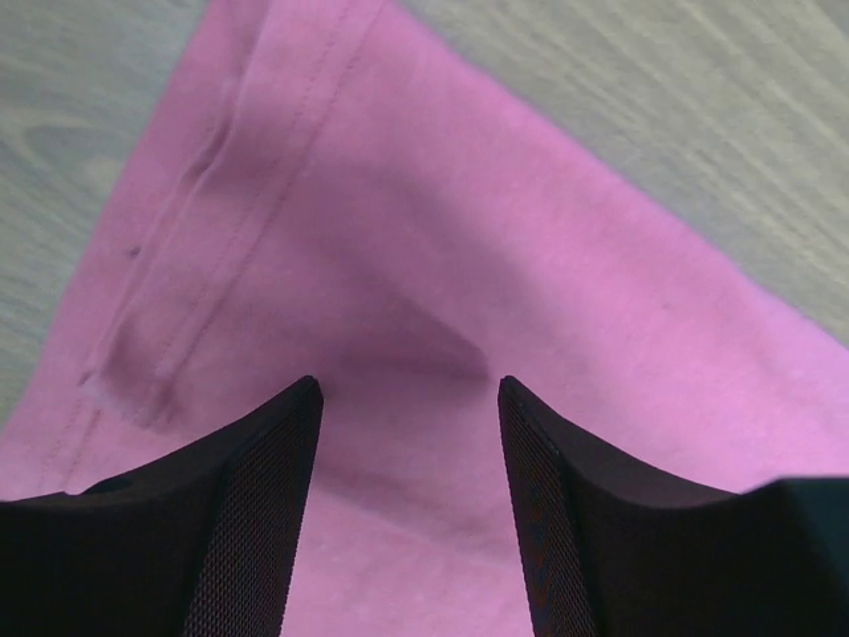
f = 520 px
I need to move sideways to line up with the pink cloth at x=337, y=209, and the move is two centimetres left.
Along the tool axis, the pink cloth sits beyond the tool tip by three centimetres.
